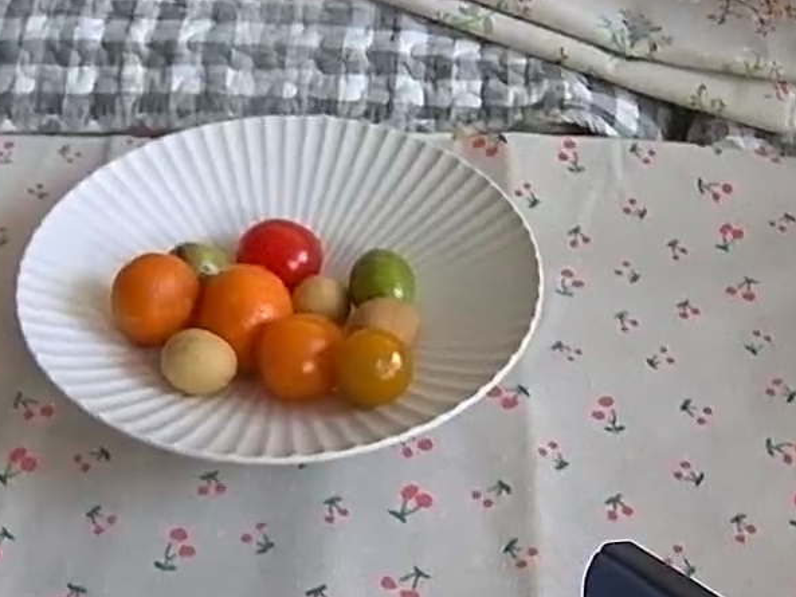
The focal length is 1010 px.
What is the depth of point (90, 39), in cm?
56.6
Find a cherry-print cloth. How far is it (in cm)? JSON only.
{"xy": [741, 388], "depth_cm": 39.0}
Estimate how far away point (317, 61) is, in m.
0.545
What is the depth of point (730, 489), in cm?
35.6
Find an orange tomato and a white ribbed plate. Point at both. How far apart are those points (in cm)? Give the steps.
Orange tomato: pixel (152, 297), depth ≈ 39.6 cm
White ribbed plate: pixel (368, 188), depth ≈ 47.2 cm
Offset in the image plane ≈ 10.8 cm
Depth offset = 47.2 − 39.6 = 7.6 cm
Distance = √(offset in the image plane² + depth offset²) = √(10.8² + 7.6²) = 13.2 cm
